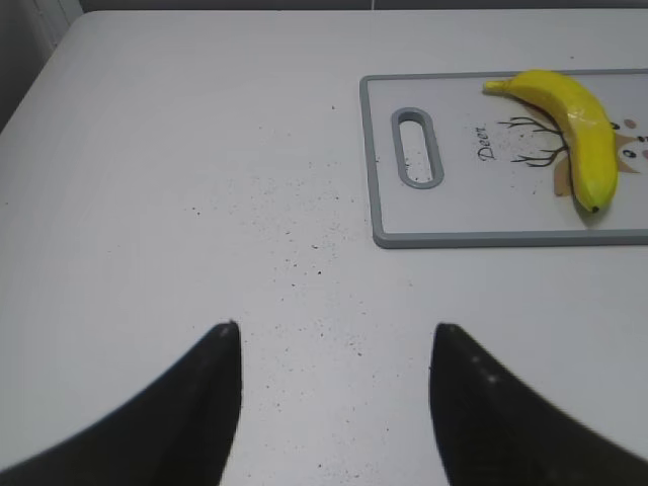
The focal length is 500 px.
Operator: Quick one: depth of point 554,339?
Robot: 35.4 cm
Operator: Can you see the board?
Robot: yes
